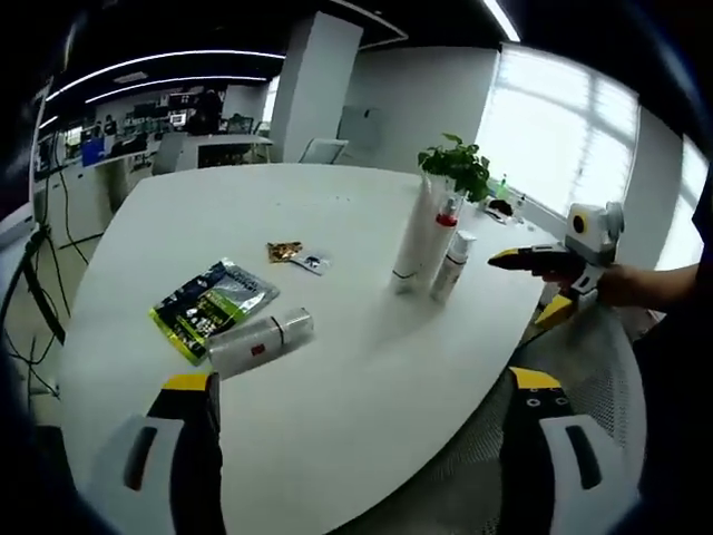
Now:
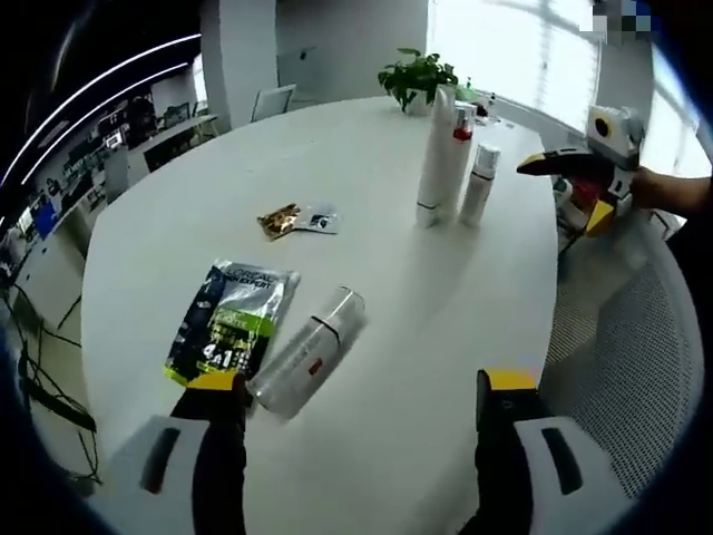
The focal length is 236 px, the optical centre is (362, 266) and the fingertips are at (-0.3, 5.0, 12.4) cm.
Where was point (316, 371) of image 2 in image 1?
[258, 354]
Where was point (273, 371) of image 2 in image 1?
[228, 341]
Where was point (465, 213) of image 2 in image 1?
[434, 289]
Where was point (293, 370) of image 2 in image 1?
[240, 344]
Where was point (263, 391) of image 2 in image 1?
[214, 350]
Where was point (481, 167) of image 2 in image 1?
[454, 252]
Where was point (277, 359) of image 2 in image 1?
[233, 332]
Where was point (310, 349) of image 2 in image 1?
[259, 335]
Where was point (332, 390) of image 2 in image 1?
[263, 373]
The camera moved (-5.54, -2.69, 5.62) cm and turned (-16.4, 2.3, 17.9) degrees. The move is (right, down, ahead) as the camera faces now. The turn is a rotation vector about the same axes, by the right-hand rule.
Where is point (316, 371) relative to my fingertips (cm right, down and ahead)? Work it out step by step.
Same point in image 1: (258, 354)
Lens distortion: too large to triangulate
Depth ≈ 17.3 cm
Right of the camera ≈ -3.6 cm
Down from the camera ≈ 8.4 cm
Offset = (right, down, depth) - fingertips = (-3.6, 8.4, 17.3) - (-0.3, 5.0, 12.4) = (-3.3, 3.4, 4.9) cm
Between the fingers? no
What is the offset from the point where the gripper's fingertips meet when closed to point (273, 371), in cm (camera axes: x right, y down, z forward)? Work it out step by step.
Same point in image 1: (228, 341)
Lens distortion: too large to triangulate
Depth ≈ 15.5 cm
Right of the camera ≈ -6.6 cm
Down from the camera ≈ 7.8 cm
Offset = (right, down, depth) - fingertips = (-6.6, 7.8, 15.5) - (-0.3, 5.0, 12.4) = (-6.3, 2.8, 3.1) cm
Between the fingers? no
